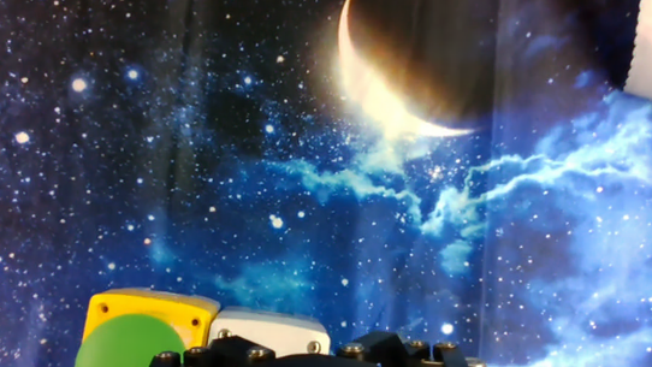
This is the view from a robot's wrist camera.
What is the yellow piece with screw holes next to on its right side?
It is next to a white piece that also has holes or screws in it.
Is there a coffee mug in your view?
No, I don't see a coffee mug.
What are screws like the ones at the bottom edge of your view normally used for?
Screws are normally used for fastening parts together.
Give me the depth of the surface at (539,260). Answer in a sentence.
The camera is 16.1 inches from the surface at (539,260).
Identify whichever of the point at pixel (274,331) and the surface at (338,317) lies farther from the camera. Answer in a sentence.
The surface at (338,317), it's more distant.
